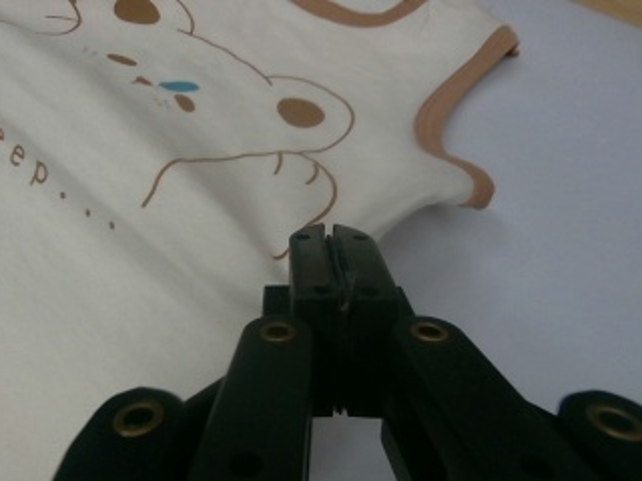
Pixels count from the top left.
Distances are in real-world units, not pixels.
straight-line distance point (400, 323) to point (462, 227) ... 0.108m
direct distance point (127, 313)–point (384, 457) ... 0.089m
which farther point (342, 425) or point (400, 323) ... Point (342, 425)
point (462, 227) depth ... 0.175m
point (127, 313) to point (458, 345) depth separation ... 0.063m
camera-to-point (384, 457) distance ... 0.130m
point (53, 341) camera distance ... 0.136m
